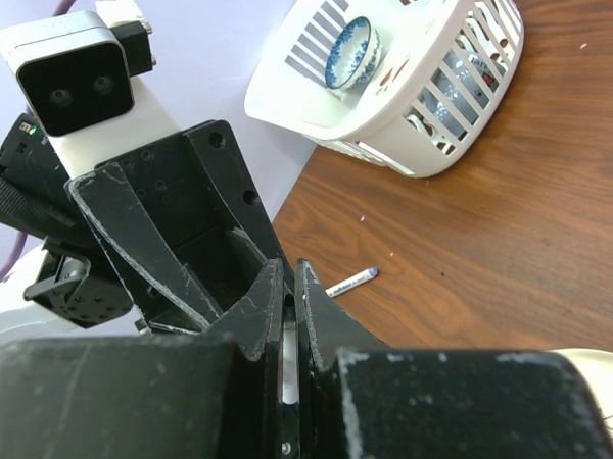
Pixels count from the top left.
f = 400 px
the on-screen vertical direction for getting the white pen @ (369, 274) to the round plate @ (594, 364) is down
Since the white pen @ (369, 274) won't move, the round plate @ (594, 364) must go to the left in the image to meet it.
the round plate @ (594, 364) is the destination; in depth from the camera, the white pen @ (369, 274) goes closer
